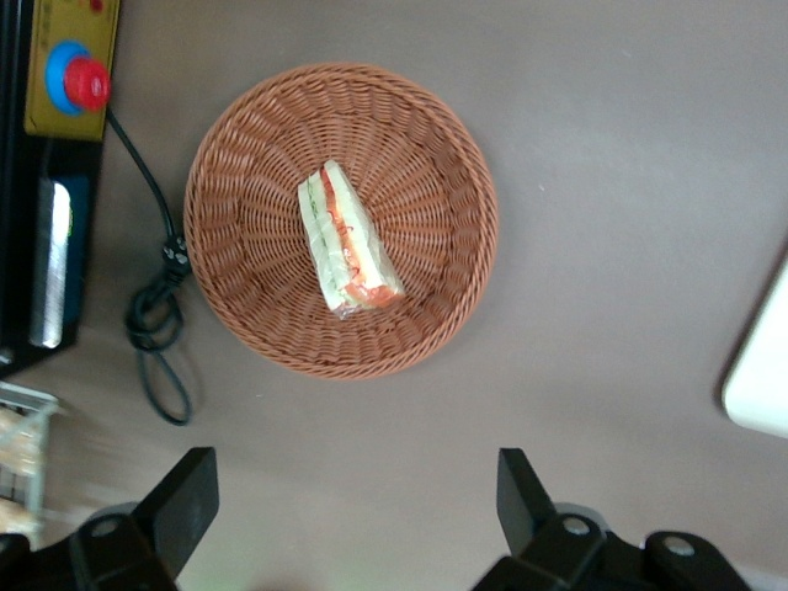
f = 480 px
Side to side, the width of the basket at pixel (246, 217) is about 0.289 m.
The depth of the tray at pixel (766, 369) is 0.515 m.
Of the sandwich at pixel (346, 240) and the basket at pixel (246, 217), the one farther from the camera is the basket.
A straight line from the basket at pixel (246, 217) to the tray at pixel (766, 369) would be 0.577 m long.
